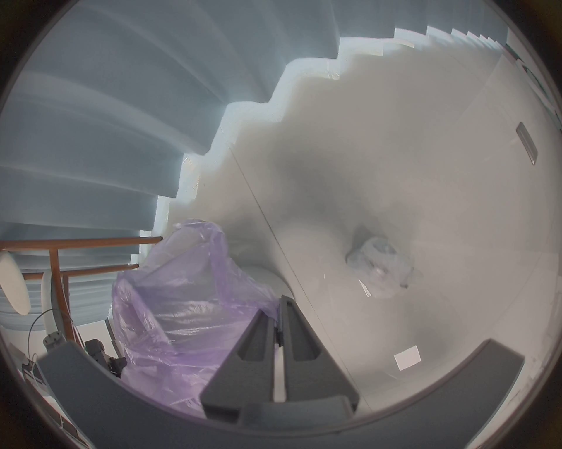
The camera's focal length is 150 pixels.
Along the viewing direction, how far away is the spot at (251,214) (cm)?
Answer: ~32.0 centimetres.
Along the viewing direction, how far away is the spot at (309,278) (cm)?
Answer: ~26.7 centimetres.
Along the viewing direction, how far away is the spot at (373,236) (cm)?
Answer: ~22.6 centimetres.
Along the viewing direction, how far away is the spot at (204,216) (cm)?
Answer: ~38.0 centimetres.
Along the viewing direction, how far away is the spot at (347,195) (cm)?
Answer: ~24.5 centimetres.
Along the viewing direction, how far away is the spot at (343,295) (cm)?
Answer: ~24.1 centimetres.
